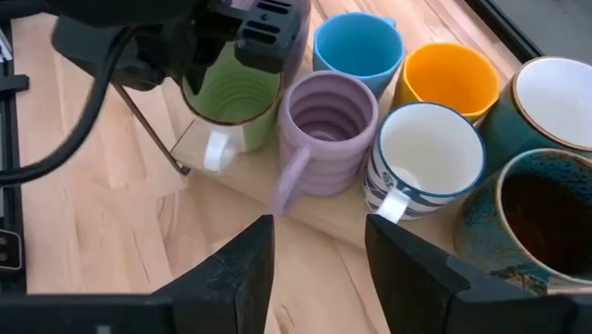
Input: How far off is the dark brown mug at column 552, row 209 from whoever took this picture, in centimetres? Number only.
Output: 26.3
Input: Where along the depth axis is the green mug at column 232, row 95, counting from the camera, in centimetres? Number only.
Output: 31.9
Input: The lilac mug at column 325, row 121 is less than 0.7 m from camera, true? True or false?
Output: True.
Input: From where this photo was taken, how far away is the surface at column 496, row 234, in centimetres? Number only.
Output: 21.5
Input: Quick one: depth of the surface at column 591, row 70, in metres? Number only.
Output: 0.273
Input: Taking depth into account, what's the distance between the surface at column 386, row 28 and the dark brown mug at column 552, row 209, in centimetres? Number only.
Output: 22.3
